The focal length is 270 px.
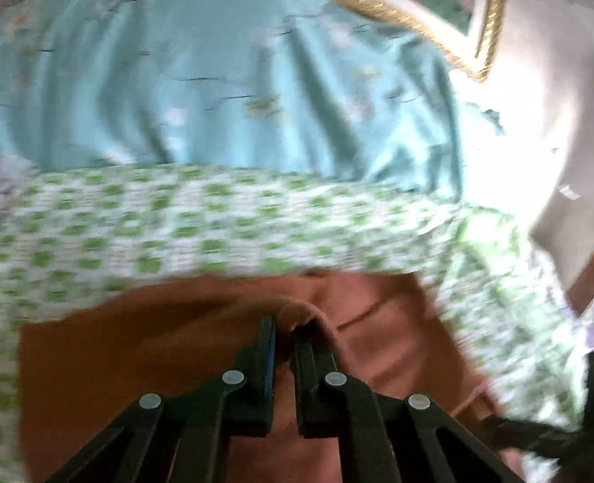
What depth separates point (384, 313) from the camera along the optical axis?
1.110 ft

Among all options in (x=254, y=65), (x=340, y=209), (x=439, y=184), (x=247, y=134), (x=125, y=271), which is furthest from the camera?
(x=439, y=184)

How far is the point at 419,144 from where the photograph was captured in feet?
1.58

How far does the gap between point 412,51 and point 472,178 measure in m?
0.34

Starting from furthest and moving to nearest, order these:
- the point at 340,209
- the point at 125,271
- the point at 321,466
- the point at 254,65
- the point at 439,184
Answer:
the point at 439,184 → the point at 340,209 → the point at 254,65 → the point at 125,271 → the point at 321,466

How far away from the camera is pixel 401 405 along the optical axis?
6.5 cm

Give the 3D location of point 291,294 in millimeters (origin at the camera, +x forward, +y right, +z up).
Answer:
(300, -6, -59)

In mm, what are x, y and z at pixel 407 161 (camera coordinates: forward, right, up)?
(486, 219, 159)

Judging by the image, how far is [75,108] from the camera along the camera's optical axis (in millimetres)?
263

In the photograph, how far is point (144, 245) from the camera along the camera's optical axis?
297mm

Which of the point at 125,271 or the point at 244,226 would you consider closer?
the point at 125,271

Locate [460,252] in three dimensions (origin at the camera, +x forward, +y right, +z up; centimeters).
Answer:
(51.0, 35.4, -1.9)

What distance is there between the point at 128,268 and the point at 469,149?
2.330 feet

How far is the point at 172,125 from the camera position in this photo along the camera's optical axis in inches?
13.47

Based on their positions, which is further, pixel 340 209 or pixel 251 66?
pixel 340 209

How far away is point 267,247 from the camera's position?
0.36 meters

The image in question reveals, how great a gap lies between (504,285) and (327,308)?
0.47m

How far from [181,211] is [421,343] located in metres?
0.36

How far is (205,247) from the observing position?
32.6 cm

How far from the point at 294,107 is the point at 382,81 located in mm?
169

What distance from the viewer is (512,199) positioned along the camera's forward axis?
66.0 cm

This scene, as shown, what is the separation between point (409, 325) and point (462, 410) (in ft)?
0.46

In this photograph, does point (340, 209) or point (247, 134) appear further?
point (340, 209)
